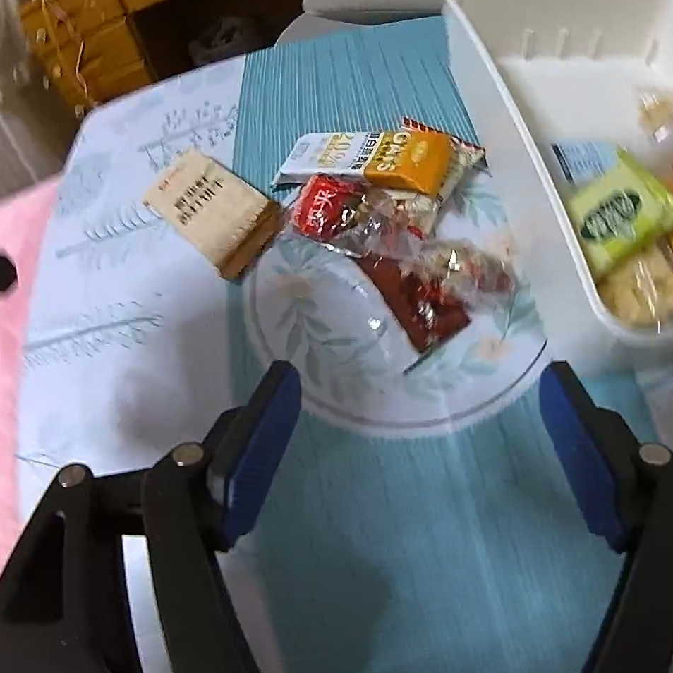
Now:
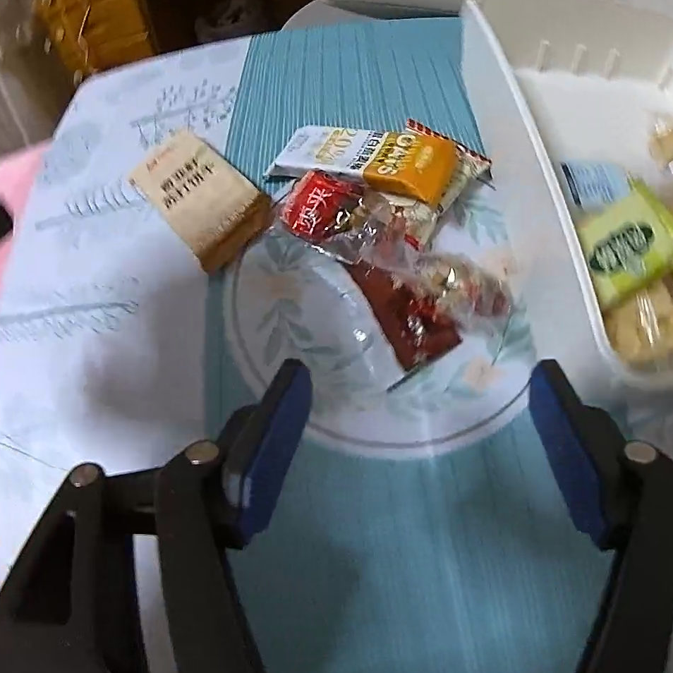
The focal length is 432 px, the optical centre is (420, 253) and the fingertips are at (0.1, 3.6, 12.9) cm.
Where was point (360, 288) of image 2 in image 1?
[371, 279]
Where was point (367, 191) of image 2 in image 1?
[370, 189]
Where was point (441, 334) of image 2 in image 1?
[450, 315]
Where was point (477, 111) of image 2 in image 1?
[468, 104]
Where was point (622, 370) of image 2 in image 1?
[623, 332]
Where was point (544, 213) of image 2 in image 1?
[535, 193]
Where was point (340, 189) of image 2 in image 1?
[343, 189]
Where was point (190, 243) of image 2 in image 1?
[207, 254]
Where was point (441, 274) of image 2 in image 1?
[443, 257]
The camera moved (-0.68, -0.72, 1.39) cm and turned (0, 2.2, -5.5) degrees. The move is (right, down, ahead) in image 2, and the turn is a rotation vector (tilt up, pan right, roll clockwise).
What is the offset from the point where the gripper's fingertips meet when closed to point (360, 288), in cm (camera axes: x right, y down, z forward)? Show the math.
Match in image 1: (371, 279)
Lens distortion: small
With the camera's turn undone = (371, 279) rotated by (0, -2.2, 5.5) degrees = (352, 273)
Shift in y = 273 − 288 = -15 px
Pixels from centre = 273 − 253 = 20 px
Depth = (focal length × move down − pixels from centre × move ahead) ÷ shift = (432 × (-0.72) − 20 × 1.39) ÷ (-15) = (-311.04 − 27.8) ÷ (-15) = -338.84 ÷ (-15) = 22.6 cm
Right of the camera = (x − centre x) × depth ÷ focal length = (360 − 420) × 22.6 ÷ 432 = -3.1 cm
Down from the camera = (y − centre y) × depth ÷ focal length = (288 − 253) × 22.6 ÷ 432 = 1.8 cm
Offset = (right, down, depth) − fingertips = (-3.1, 1.8, 22.6) − (0.1, 3.6, 12.9) = (-3.2, -1.8, 9.7) cm
If I closed now, would that point be between the fingertips? no
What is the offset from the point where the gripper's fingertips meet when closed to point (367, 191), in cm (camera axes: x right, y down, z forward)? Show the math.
Match in image 1: (370, 189)
Lens distortion: small
With the camera's turn undone = (370, 189) rotated by (0, -2.2, 5.5) degrees = (360, 183)
Shift in y = 183 − 191 = -8 px, too small to triangulate
Estimated depth ≈ 25.2 cm
Right of the camera = (x − centre x) × depth ÷ focal length = (367 − 420) × 25.2 ÷ 432 = -3.1 cm
Down from the camera = (y − centre y) × depth ÷ focal length = (191 − 253) × 25.2 ÷ 432 = -3.6 cm
Offset = (right, down, depth) − fingertips = (-3.1, -3.6, 25.2) − (0.1, 3.6, 12.9) = (-3.2, -7.2, 12.3) cm
If I closed now, would that point be between the fingertips? no
